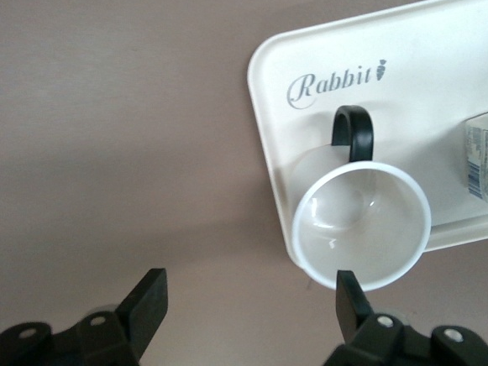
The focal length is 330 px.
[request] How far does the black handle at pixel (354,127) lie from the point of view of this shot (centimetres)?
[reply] 21.5 centimetres
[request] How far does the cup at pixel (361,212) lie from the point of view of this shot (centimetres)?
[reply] 30.5 centimetres
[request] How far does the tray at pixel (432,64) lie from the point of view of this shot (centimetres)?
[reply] 27.4 centimetres
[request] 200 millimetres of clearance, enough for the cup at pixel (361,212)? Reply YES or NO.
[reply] YES
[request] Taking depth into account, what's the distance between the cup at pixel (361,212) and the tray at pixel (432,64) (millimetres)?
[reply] 143 millimetres
